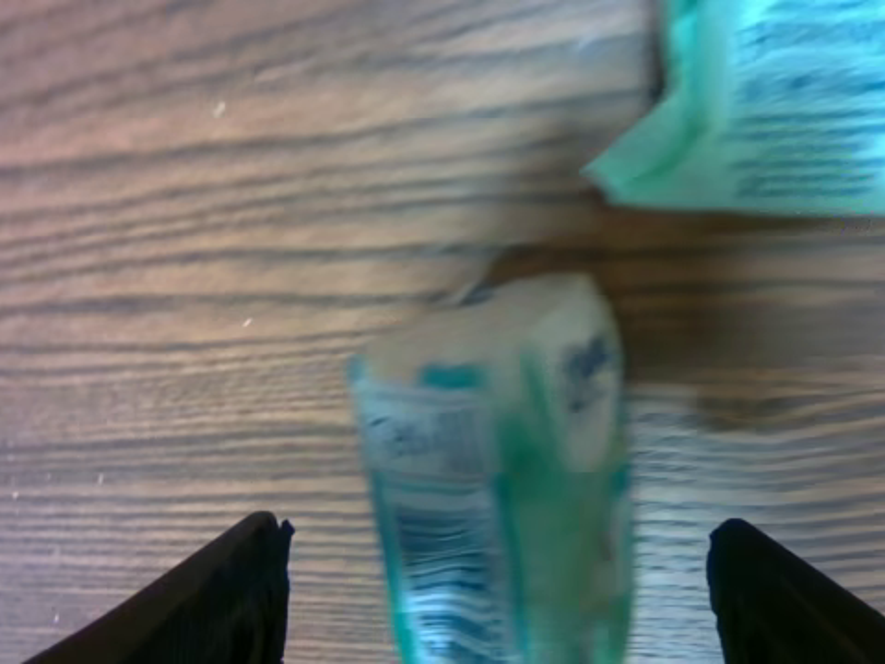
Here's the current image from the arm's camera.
the snack bag @ (854, 107) L/R of the gripper: right
TCP approach offset of the snack bag @ (854, 107): 0.009 metres
the small teal-and-white pack @ (485, 386) camera depth: 0.067 metres
lateral gap from the fingertips to the small teal-and-white pack @ (485, 386): left by 0.003 metres
Aim at the small teal-and-white pack @ (485, 386) image vertical direction: up
